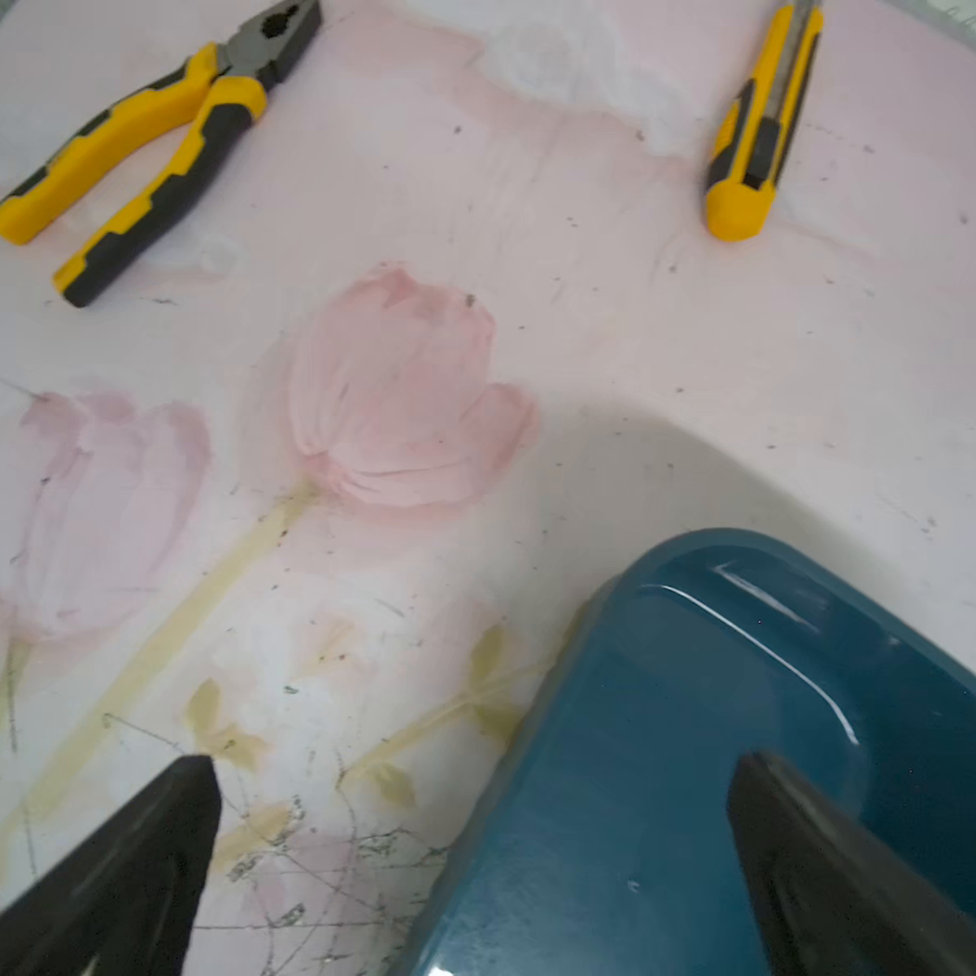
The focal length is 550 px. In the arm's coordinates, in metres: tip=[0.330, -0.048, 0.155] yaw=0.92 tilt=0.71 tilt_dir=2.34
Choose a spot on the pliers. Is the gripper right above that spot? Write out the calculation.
Pliers: pixel (211, 93)
Spot straight below the gripper: (435, 686)
Offset right in the picture ≈ -0.104 m
Offset up in the picture ≈ 0.242 m
Picture right, in the arm's axes = (cos(yaw), sin(yaw)) = (cos(0.92), sin(0.92)) = (0.606, 0.796)
Picture up, in the arm's axes = (-sin(yaw), cos(yaw)) = (-0.796, 0.606)
Move = offset right × picture right + offset up × picture up = -0.104 × (0.606, 0.796) + 0.242 × (-0.796, 0.606) = (-0.256, 0.064) m
New position = tip + move = (0.330, -0.048) + (-0.256, 0.064) = (0.074, 0.016) m
Length of the move = √((-0.256)² + 0.064²) = 0.264 m
Lined up (within 0.02 m)? 0.264 ≥ 0.02, so no
